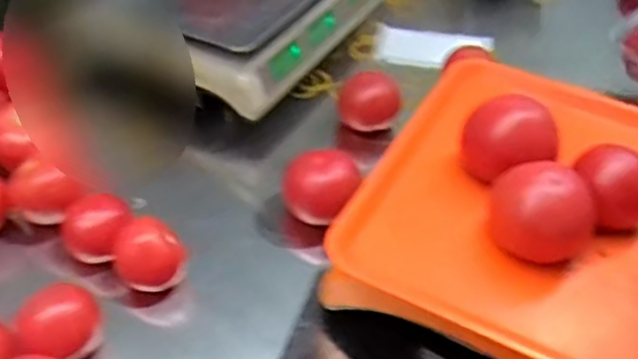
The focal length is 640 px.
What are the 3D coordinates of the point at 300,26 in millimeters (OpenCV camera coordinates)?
(-20, -168, 705)

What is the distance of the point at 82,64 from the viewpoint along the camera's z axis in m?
0.72

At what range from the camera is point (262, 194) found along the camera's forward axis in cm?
73.4

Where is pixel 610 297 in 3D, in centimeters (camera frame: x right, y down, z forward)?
(19.8, 8.0, 43.4)

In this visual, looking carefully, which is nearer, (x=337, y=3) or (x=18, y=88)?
(x=18, y=88)

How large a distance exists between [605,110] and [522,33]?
45.9cm

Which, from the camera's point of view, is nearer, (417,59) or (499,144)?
(499,144)

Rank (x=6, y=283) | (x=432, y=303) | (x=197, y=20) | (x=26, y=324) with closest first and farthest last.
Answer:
(x=432, y=303) < (x=26, y=324) < (x=6, y=283) < (x=197, y=20)

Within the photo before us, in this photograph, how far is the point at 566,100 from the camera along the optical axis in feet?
1.93

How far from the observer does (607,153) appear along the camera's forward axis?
46.6 cm

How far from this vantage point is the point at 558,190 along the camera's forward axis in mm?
419

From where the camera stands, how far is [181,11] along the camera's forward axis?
0.72 metres

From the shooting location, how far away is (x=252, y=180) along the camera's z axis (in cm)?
73.2

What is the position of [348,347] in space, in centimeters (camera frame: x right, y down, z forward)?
(2.6, 14.6, 55.4)

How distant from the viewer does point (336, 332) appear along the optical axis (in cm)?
55.4

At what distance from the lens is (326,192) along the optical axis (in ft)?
1.89

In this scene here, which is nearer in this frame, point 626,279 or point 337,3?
point 626,279

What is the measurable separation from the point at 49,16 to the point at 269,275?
0.38 m

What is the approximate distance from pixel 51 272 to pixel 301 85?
0.35 metres

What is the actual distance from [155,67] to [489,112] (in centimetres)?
40.3

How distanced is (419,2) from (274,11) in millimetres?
345

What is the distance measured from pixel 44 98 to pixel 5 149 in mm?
74

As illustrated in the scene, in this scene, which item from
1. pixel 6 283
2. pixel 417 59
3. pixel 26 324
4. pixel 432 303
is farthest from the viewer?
pixel 417 59
